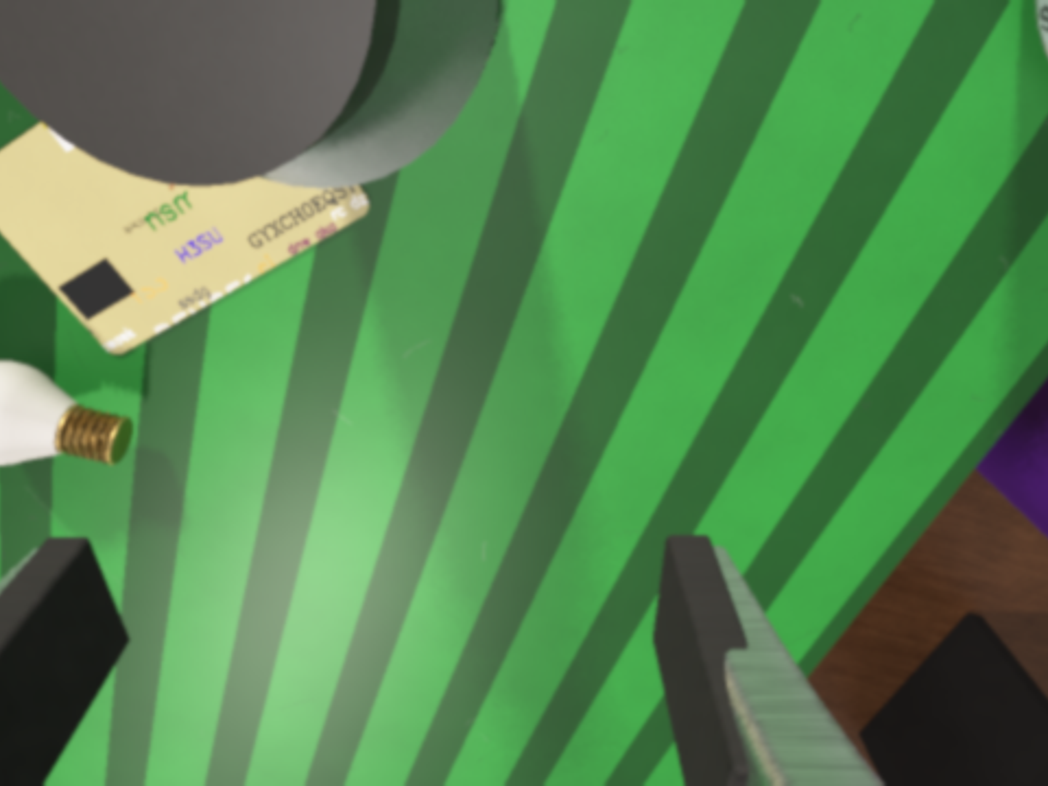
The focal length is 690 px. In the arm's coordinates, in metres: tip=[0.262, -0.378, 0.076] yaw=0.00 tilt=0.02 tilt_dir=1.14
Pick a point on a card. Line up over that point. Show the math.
Card: pixel (145, 232)
Where the gripper would land: (445, 300)
Gap right in the image: about -0.074 m
Gap up in the image: about 0.020 m
Image right, in the arm's axes = (cos(yaw), sin(yaw)) = (cos(0.00), sin(0.00)) = (1.000, 0.000)
Image up, in the arm's axes = (-sin(yaw), cos(yaw)) = (0.000, 1.000)
Move = gap right * image right + gap up * image up = -0.074 * (1.000, 0.000) + 0.020 * (0.000, 1.000) = (-0.074, 0.020) m
New position = tip + move = (0.262, -0.378) + (-0.074, 0.020) = (0.188, -0.358) m
Length of the move = sqrt((-0.074)^2 + 0.020^2) = 0.077 m
Lined up before the move (within 0.02 m)? 0.077 >= 0.02, so no
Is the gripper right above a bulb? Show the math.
Bulb: pixel (25, 418)
Where the gripper would land: (445, 300)
Gap right in the image: about -0.107 m
Gap up in the image: about -0.022 m
Image right, in the arm's axes = (cos(yaw), sin(yaw)) = (cos(0.00), sin(0.00)) = (1.000, 0.000)
Image up, in the arm's axes = (-sin(yaw), cos(yaw)) = (0.000, 1.000)
Move = gap right * image right + gap up * image up = -0.107 * (1.000, 0.000) + (-0.022) * (0.000, 1.000) = (-0.107, -0.022) m
New position = tip + move = (0.262, -0.378) + (-0.107, -0.022) = (0.155, -0.400) m
Length of the move = sqrt((-0.107)^2 + (-0.022)^2) = 0.109 m
Lined up (within 0.02 m)? 0.109 >= 0.02, so no
